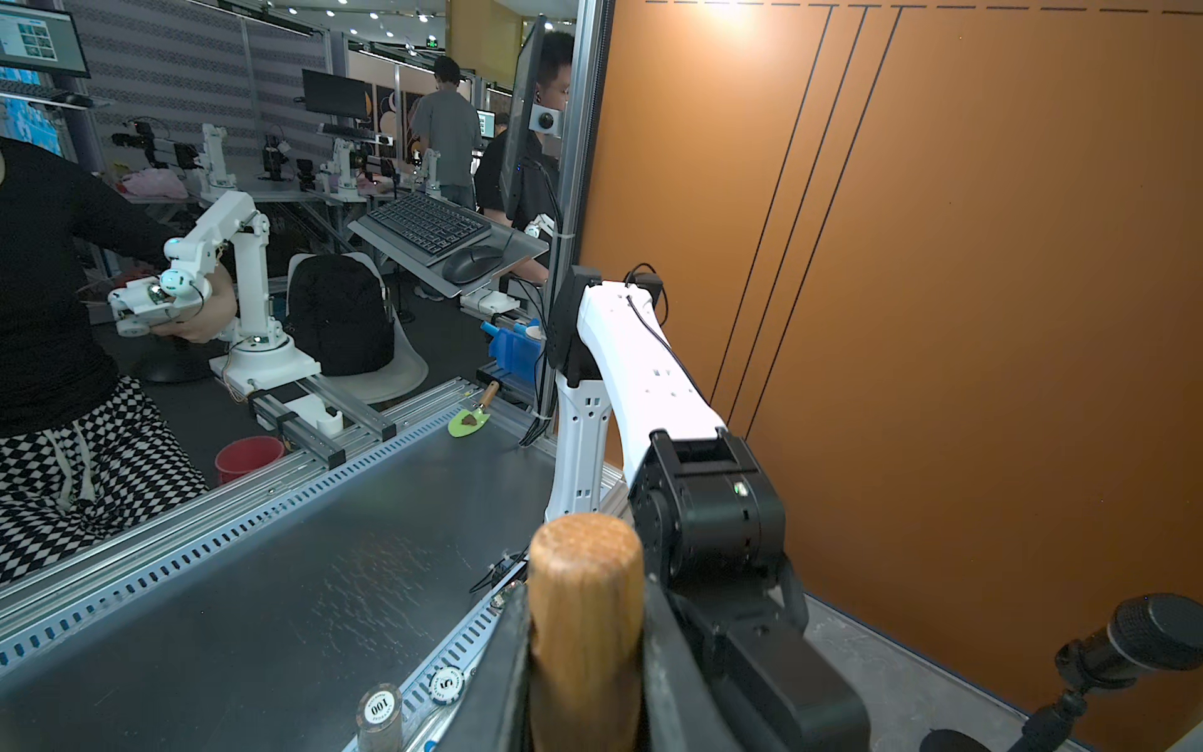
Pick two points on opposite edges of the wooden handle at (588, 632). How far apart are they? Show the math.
True size ≈ 1.8 cm
Edge pixels: (532, 632), (640, 632)
Size in the image = 640 - 532 = 108 px
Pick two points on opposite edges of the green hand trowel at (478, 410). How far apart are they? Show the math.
True size ≈ 14.7 cm
Edge pixels: (453, 436), (497, 392)
Size in the image = √((497 - 453)² + (436 - 392)²) = 62 px
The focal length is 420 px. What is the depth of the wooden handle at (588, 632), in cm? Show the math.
Distance = focal length · true size / size in the image = 420 · 1.8 / 108 = 7.0 cm
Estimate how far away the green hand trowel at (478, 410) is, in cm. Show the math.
Distance = focal length · true size / size in the image = 420 · 14.7 / 62 = 99.6 cm
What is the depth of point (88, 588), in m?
0.524
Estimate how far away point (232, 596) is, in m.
0.544
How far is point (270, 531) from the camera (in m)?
0.632
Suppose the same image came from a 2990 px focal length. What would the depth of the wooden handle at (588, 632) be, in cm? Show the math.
Distance = focal length · true size / size in the image = 2990 · 1.8 / 108 = 49.8 cm
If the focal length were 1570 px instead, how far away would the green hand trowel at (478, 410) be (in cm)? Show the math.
Distance = focal length · true size / size in the image = 1570 · 14.7 / 62 = 372.2 cm
